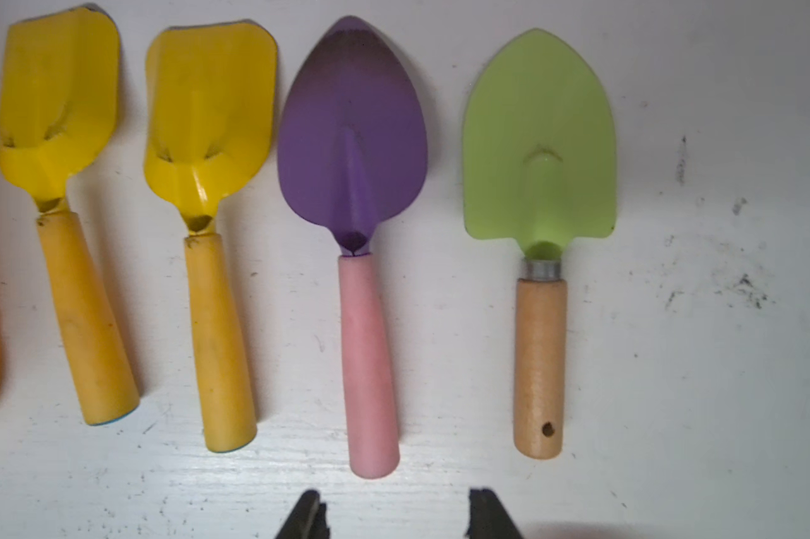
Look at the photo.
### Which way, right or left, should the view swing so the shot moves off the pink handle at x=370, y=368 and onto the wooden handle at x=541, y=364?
Right.

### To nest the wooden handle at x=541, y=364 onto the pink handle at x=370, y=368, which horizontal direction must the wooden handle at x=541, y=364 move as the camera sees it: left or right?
Left.

